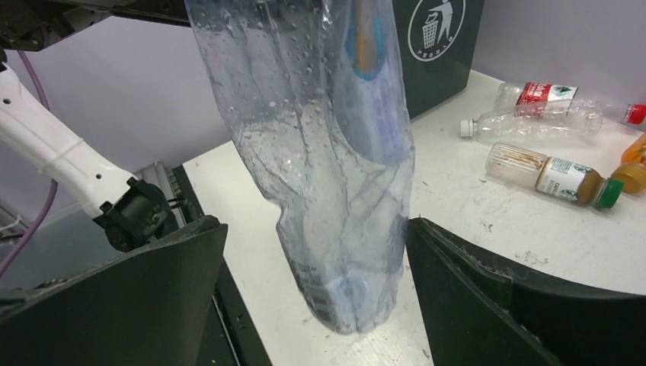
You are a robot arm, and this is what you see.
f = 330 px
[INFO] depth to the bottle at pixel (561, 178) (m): 0.463
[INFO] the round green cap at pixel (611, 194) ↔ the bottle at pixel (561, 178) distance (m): 0.058
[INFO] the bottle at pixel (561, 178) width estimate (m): 0.052
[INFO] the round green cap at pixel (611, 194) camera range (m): 0.436
